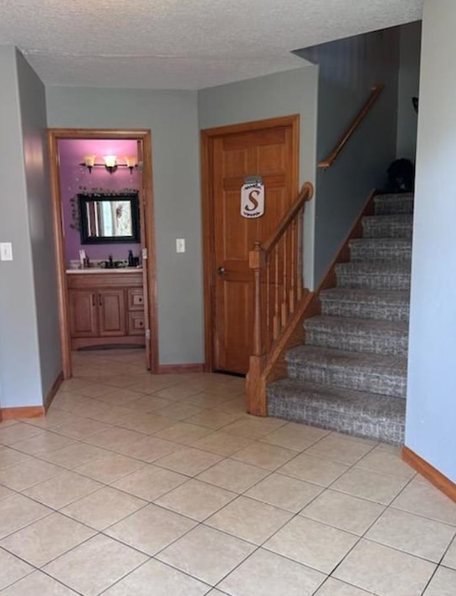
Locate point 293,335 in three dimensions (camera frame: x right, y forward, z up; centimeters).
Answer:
(46, 375, -27)

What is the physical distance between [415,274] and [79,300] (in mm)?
3861

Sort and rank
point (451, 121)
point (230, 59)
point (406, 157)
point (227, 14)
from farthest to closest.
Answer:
point (406, 157) > point (230, 59) > point (227, 14) > point (451, 121)

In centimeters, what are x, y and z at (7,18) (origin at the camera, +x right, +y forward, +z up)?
(-116, 281, 147)

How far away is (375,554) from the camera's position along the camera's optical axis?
1.99m

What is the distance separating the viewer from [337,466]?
2.75m

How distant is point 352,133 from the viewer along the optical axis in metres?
4.23

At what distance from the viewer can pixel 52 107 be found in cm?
419

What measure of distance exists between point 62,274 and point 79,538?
8.59 ft

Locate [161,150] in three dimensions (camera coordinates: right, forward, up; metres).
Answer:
(-0.56, 4.42, 1.23)

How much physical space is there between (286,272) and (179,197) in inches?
47.8

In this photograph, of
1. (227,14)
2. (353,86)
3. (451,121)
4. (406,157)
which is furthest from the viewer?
(406,157)

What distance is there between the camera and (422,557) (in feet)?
6.49

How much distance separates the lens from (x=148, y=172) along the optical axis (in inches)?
174

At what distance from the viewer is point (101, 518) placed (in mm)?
2255

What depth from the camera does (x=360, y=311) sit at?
3.84 m

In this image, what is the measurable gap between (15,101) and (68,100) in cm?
100

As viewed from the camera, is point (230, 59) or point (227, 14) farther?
point (230, 59)

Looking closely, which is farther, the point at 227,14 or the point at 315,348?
the point at 315,348

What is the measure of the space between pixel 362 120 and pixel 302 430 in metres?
2.66

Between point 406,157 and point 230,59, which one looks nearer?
point 230,59

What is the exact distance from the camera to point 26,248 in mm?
3387

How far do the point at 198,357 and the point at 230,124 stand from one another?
77.8 inches
